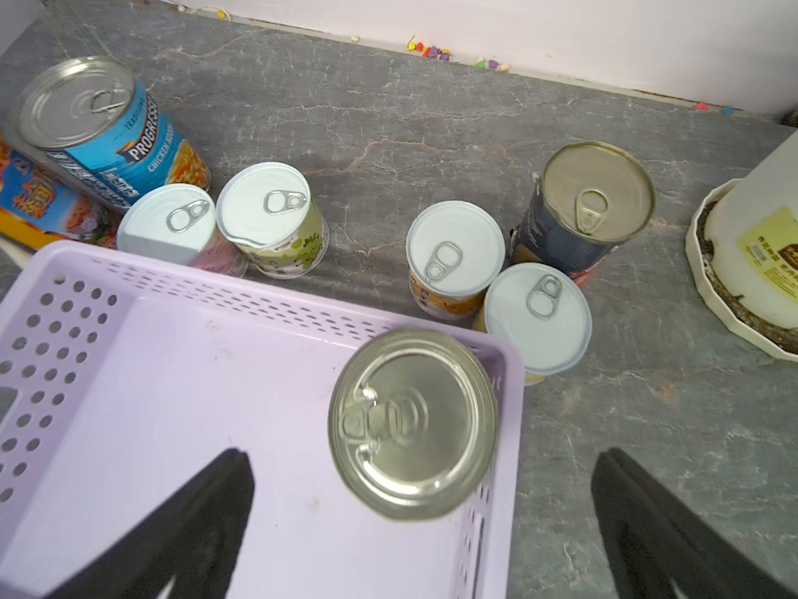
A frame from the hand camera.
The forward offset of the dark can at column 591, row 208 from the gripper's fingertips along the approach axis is 17 centimetres.
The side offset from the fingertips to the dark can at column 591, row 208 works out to 11 centimetres right.
